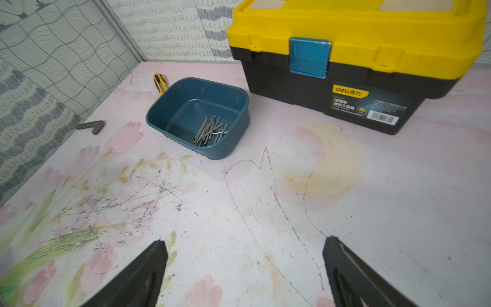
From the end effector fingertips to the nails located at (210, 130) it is 35.6 cm.
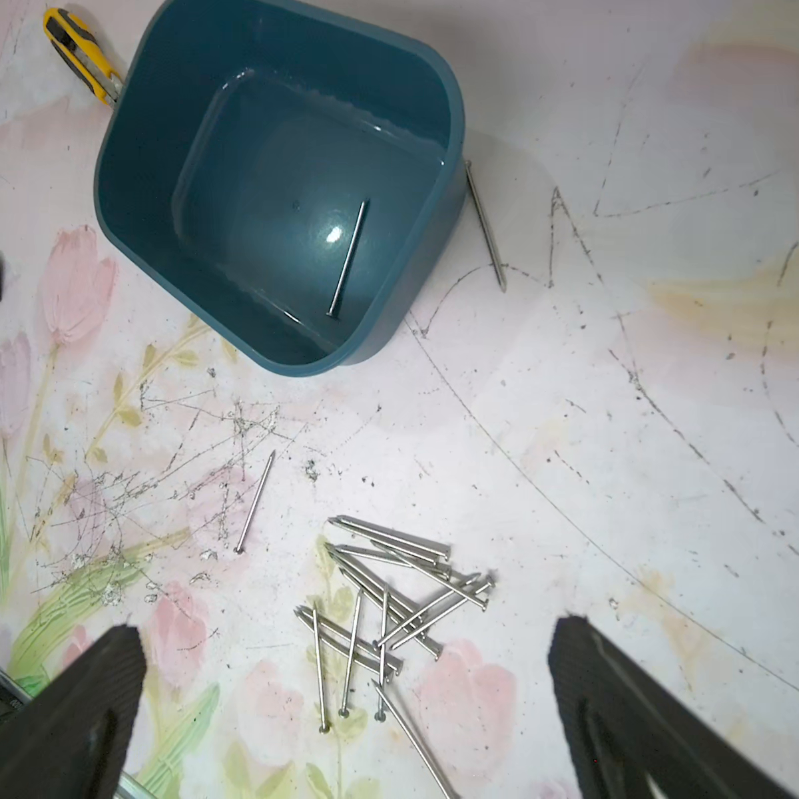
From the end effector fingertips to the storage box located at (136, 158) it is 34.2 cm.
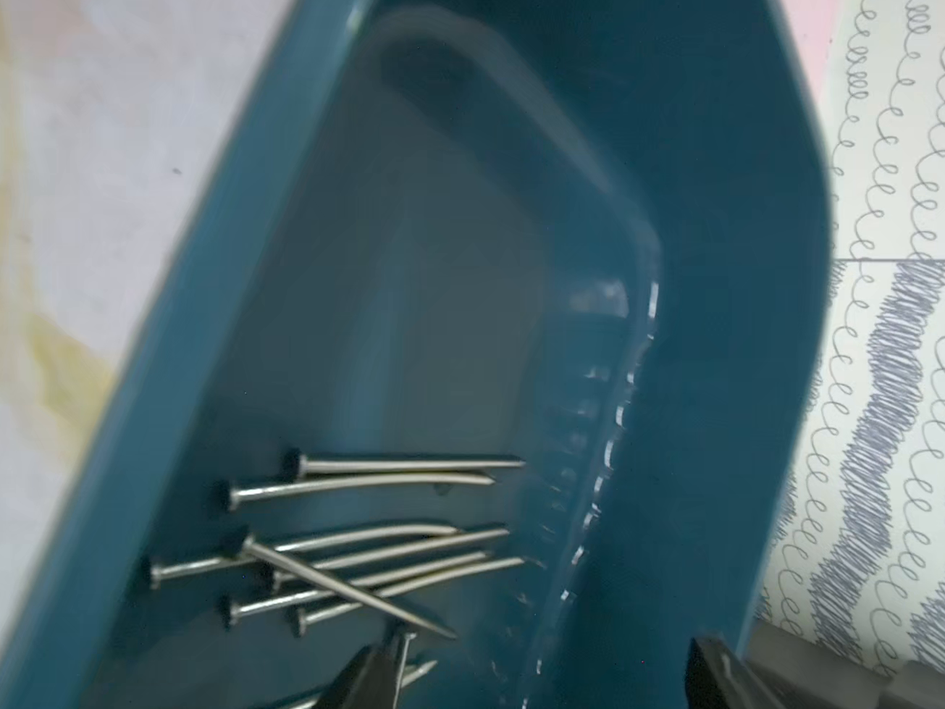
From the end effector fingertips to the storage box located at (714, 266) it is 13.6 cm.
